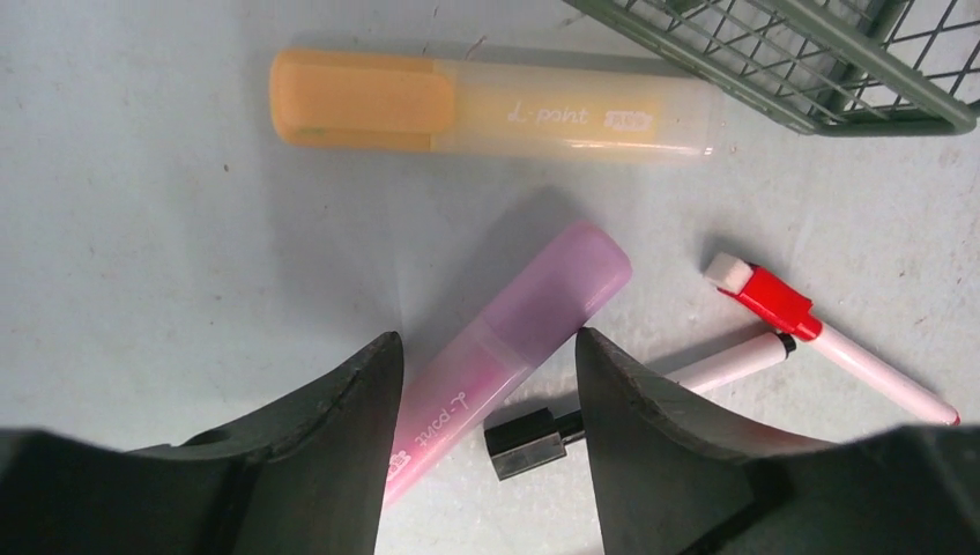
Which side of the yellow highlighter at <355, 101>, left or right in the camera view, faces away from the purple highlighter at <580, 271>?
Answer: Left.
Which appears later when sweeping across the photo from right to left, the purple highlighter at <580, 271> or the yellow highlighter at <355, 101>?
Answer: The yellow highlighter.
